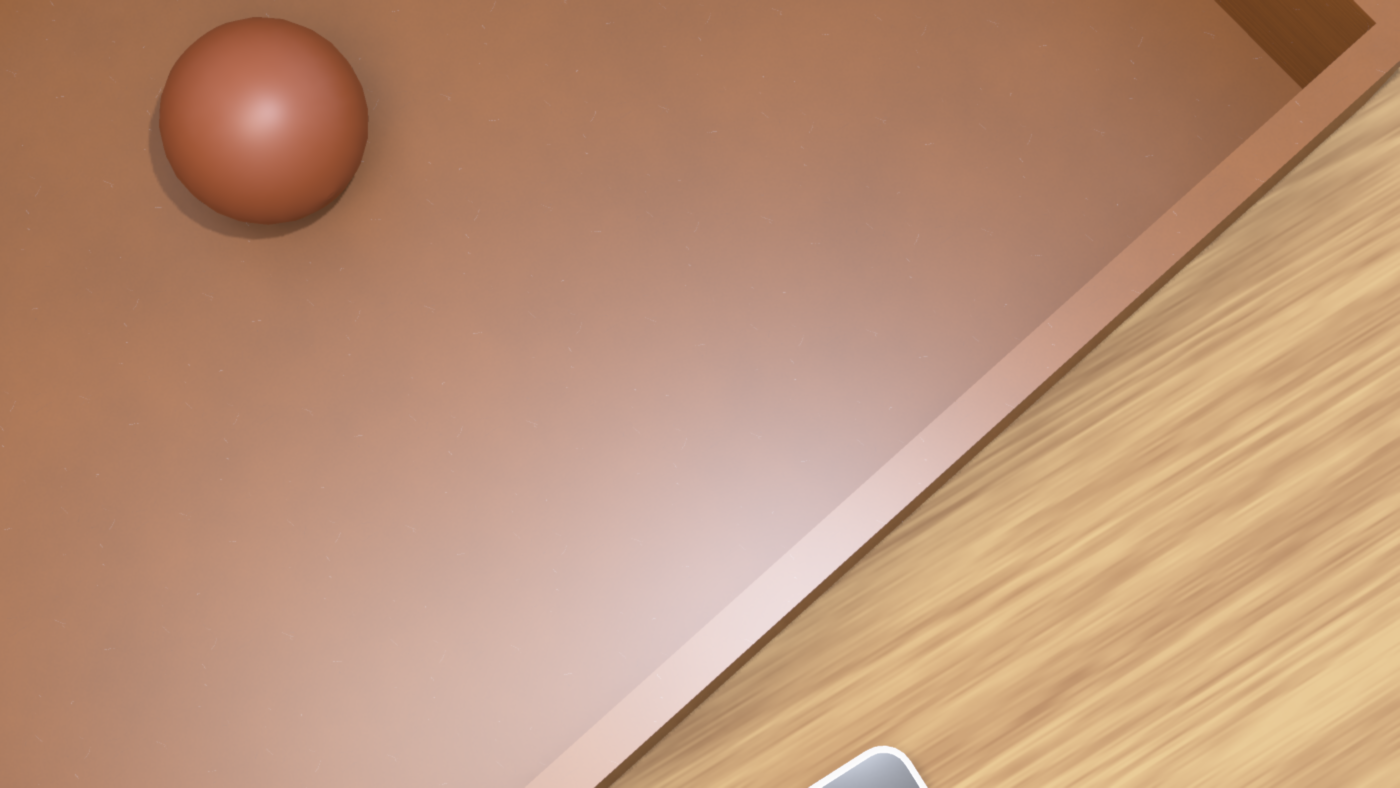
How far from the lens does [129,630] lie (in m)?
0.716

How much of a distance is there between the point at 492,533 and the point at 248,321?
0.109m

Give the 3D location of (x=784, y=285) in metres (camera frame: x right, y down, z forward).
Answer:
(0.028, -0.036, 0.740)

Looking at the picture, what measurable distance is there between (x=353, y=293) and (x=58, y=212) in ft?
0.342

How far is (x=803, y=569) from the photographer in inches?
25.55

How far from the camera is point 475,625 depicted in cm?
71.7

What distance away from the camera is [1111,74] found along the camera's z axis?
2.476ft

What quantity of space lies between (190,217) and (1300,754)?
40.8 centimetres

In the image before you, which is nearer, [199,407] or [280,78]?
[280,78]

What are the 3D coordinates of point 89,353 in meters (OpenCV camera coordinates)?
(-0.203, -0.013, 0.734)

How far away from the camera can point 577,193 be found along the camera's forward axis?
74.6 centimetres

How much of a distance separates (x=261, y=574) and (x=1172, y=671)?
0.299 meters

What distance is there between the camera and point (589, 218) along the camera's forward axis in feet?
2.440

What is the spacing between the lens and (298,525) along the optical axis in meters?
0.723

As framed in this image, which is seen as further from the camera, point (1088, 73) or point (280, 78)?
point (1088, 73)

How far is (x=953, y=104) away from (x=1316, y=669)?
0.223 meters

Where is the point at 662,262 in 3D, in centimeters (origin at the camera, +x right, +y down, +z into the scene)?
(-1.3, -4.4, 74.1)

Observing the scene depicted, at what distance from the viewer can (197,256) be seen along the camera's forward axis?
74.1cm

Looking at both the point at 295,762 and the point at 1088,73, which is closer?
the point at 295,762

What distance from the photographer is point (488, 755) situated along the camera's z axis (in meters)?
0.709

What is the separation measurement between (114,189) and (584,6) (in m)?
0.171
